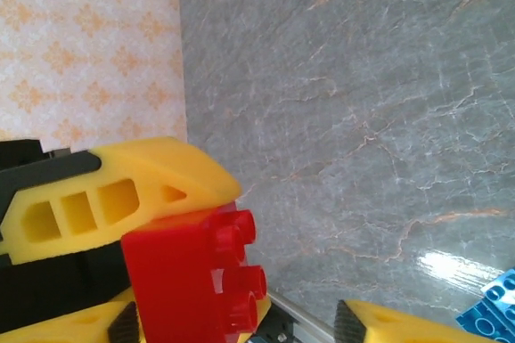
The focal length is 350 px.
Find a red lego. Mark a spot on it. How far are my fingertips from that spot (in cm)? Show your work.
Where the fingertips would meet: pixel (236, 315), depth: about 9.3 cm
Red lego: pixel (197, 289), depth: about 7.5 cm
Ahead = object depth - fingertip depth = 7.5 - 9.3 = -1.8 cm
Right of the fingertips: about -0.9 cm
Down from the fingertips: about -1.3 cm
Total distance = sqrt(ahead^2 + right^2 + down^2) = sqrt((-1.8)^2 + (-0.9)^2 + (-1.3)^2) = 2.4 cm
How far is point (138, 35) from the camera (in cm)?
72.3
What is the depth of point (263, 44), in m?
0.479
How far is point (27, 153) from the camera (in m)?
0.131
